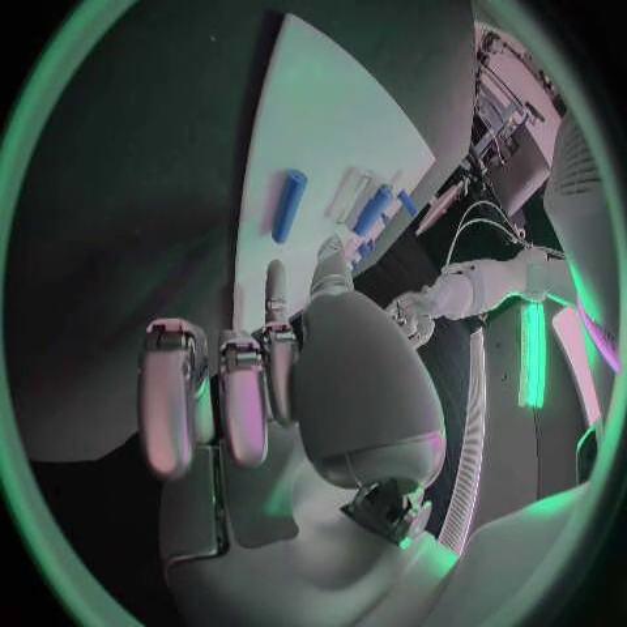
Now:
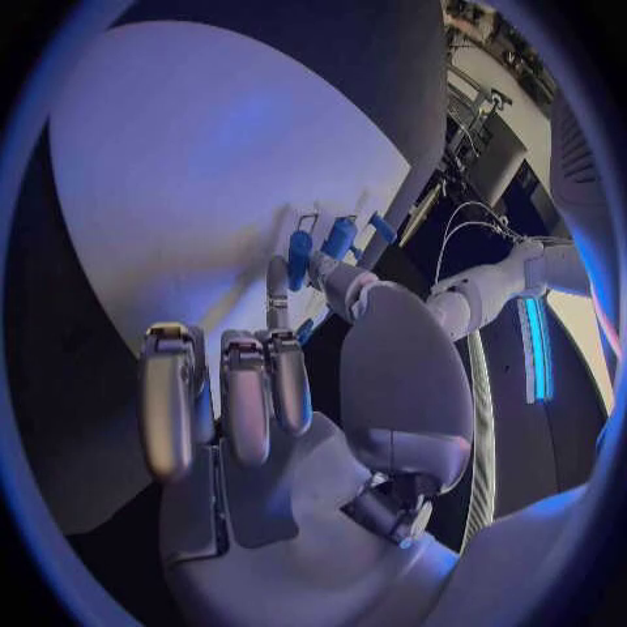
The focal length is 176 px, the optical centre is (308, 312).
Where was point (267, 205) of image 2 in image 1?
[343, 162]
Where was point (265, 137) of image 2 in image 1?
[355, 122]
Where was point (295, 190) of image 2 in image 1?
[360, 158]
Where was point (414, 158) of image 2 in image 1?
[439, 152]
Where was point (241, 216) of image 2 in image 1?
[330, 164]
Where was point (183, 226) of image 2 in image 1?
[304, 157]
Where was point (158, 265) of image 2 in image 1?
[282, 175]
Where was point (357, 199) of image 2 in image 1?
[392, 175]
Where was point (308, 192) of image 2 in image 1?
[366, 161]
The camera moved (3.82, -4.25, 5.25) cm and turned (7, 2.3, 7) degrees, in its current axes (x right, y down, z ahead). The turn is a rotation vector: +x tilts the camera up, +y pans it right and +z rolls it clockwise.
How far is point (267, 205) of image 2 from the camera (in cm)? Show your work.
Same point in image 1: (343, 162)
Lens distortion: too large to triangulate
Depth by eye ≈ 9.5 cm
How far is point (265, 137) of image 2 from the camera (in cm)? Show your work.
Same point in image 1: (355, 122)
Lens distortion: too large to triangulate
Depth by eye ≈ 6.6 cm
